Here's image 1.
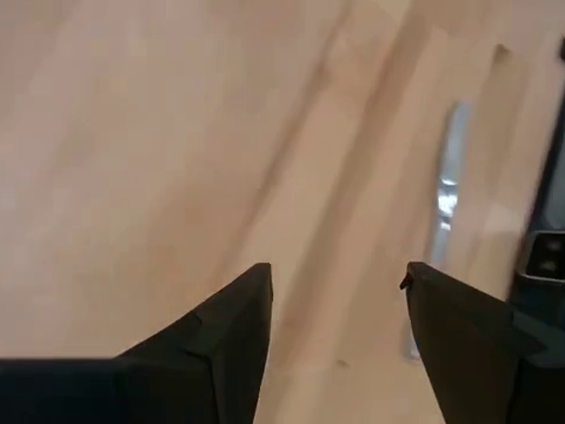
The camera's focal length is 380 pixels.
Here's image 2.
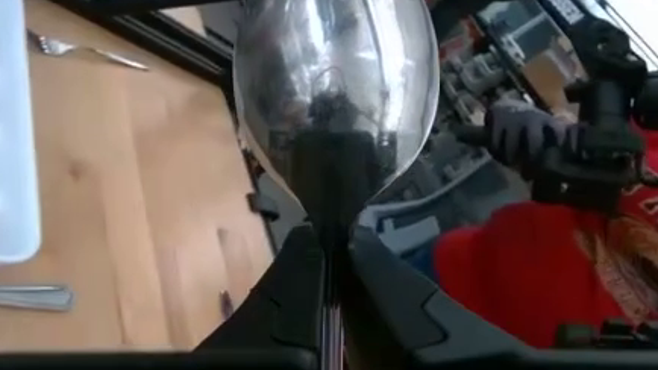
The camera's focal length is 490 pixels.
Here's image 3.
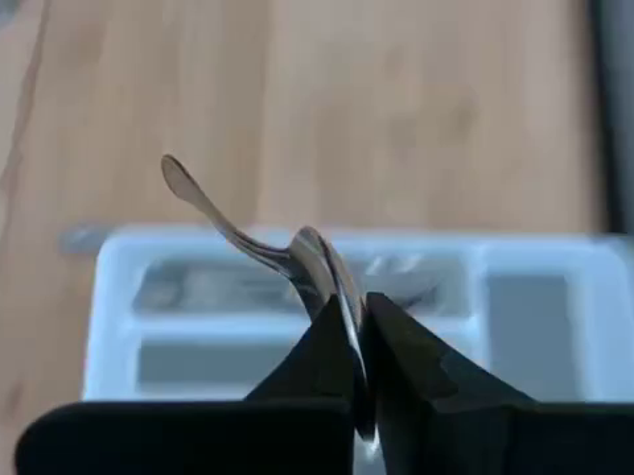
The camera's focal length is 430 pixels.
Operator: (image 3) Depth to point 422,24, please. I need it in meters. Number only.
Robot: 0.406
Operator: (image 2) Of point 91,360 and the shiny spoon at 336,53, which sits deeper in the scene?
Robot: shiny spoon at 336,53
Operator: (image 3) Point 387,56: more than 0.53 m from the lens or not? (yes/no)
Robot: no
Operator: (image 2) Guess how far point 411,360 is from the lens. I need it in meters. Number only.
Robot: 0.059
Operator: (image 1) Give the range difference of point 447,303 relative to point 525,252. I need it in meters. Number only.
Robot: -0.242
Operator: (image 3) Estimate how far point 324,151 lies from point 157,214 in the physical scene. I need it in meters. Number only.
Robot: 0.146
